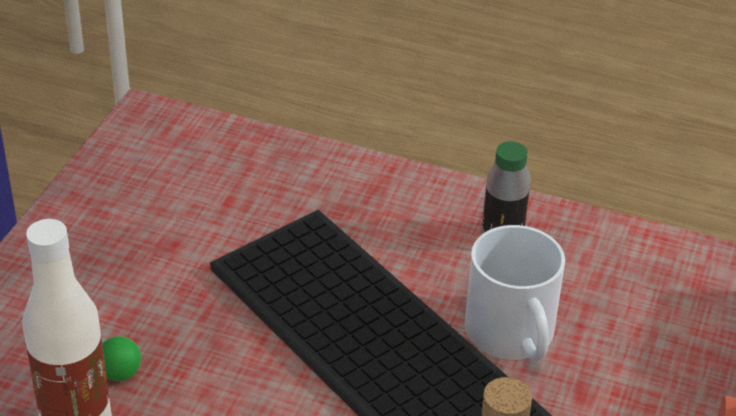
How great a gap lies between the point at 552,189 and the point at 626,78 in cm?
40.0

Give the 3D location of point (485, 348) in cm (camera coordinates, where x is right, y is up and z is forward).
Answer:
(10.8, -12.9, 135.8)

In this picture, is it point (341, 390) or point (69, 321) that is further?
point (341, 390)

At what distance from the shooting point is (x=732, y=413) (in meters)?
1.03

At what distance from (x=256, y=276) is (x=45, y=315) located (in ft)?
0.96

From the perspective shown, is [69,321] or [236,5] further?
[236,5]

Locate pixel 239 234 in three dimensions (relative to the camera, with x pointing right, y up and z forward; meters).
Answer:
(-0.127, -0.026, 1.475)

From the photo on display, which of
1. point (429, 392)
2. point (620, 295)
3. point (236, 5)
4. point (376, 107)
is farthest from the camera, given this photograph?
point (236, 5)

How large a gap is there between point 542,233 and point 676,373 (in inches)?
6.94

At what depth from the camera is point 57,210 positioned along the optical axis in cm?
149.5

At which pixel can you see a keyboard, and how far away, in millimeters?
(358, 323), 1362 millimeters

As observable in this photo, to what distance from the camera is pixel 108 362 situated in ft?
4.26

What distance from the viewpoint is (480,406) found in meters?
1.29

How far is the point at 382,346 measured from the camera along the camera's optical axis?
1341 mm

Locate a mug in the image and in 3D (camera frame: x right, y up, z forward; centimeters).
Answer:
(510,308), at (12.7, -8.9, 131.3)

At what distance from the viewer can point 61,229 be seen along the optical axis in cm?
113.1

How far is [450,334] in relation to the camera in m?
1.36

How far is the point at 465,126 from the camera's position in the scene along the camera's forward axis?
2890 mm

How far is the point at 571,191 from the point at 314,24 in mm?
722
